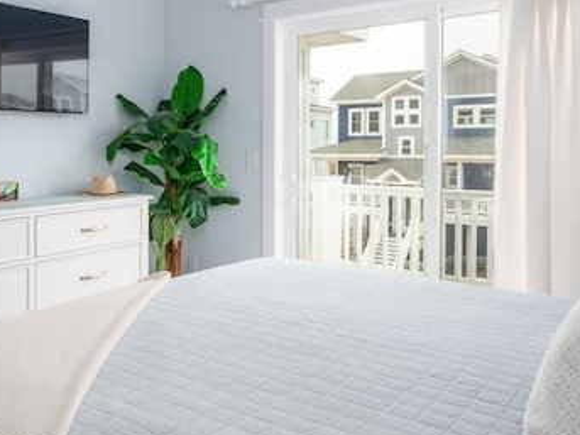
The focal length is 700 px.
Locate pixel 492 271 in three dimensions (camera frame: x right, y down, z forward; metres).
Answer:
(0.97, 0.27, 3.53)

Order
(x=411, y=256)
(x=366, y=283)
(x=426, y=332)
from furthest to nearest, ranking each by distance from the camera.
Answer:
(x=411, y=256), (x=366, y=283), (x=426, y=332)

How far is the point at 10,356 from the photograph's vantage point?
1330mm

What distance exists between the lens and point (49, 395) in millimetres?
1154

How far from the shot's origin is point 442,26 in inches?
145

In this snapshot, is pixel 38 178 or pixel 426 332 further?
pixel 38 178

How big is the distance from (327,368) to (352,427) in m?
0.30

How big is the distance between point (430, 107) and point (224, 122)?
1.26 meters

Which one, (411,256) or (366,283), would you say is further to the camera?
(411,256)

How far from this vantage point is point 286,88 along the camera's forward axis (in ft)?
13.7

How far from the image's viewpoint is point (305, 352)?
151 centimetres

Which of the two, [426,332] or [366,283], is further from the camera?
[366,283]

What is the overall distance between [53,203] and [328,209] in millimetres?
1617

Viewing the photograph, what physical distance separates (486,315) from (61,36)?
2.77 m

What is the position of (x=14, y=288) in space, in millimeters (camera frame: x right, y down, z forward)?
(-1285, 331, 3104)

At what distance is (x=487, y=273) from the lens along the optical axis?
11.8 feet

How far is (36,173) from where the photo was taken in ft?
12.0

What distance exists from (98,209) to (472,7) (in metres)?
2.11

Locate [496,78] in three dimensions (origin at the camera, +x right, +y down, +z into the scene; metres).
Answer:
(0.97, -0.66, 3.55)

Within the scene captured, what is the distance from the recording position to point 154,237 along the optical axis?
416 centimetres

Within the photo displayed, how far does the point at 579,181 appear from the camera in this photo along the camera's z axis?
3172 millimetres

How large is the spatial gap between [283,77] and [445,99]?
0.97 m

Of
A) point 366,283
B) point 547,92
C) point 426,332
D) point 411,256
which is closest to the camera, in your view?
point 426,332
